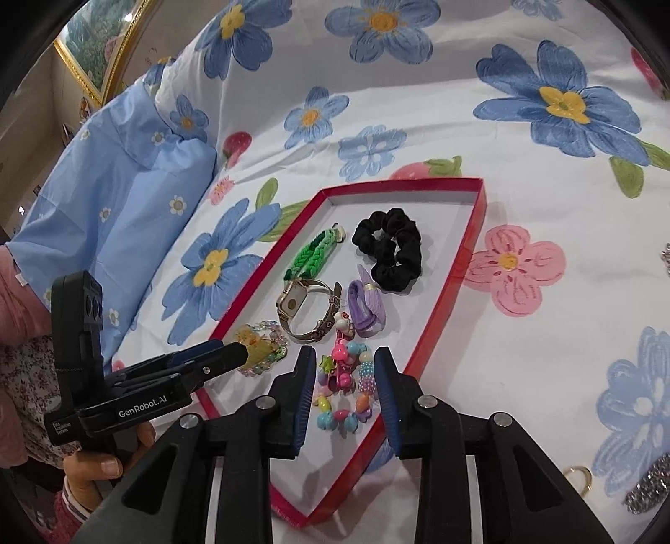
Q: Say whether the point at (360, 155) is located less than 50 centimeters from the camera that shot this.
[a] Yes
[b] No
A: a
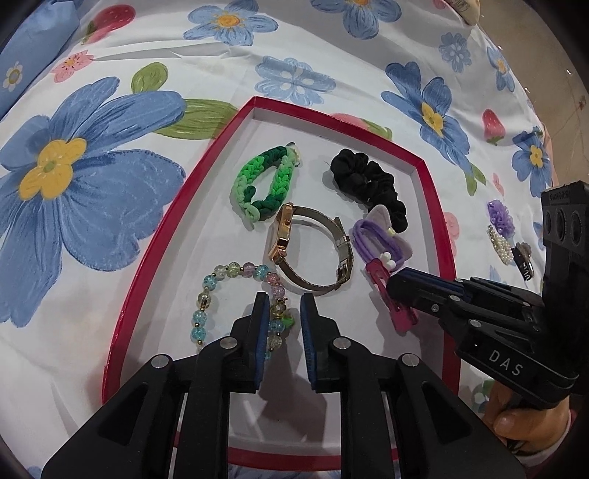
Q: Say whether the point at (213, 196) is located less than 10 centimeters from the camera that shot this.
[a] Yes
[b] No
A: b
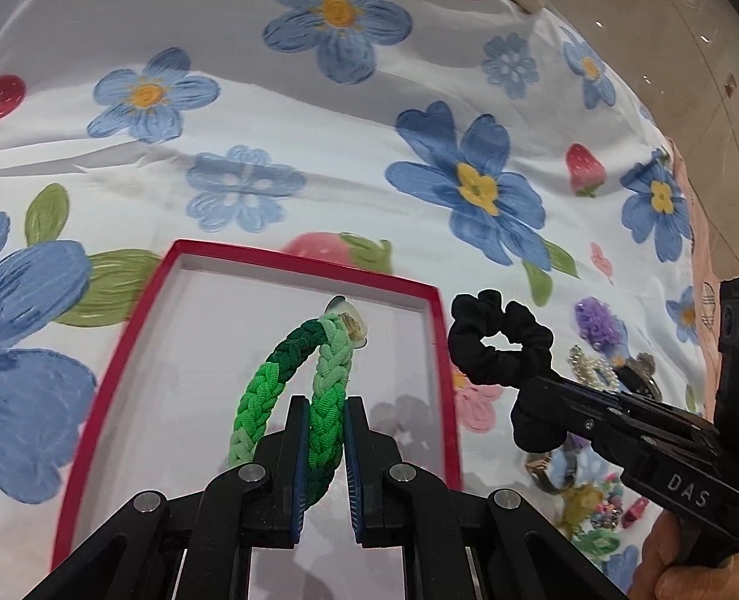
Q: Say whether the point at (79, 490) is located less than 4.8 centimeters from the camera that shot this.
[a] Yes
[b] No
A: b
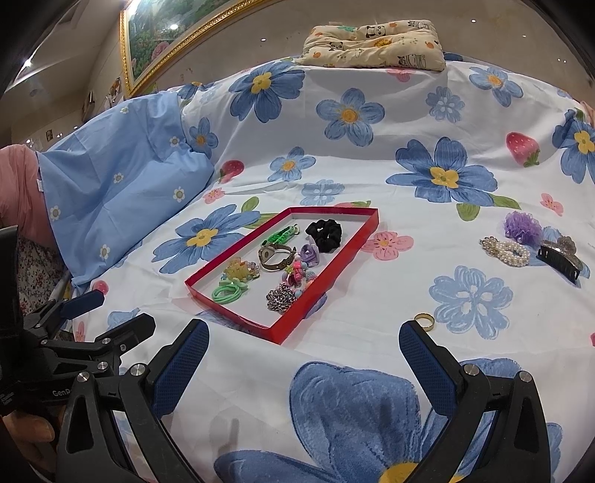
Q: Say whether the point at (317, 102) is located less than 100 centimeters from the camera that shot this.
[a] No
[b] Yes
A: b
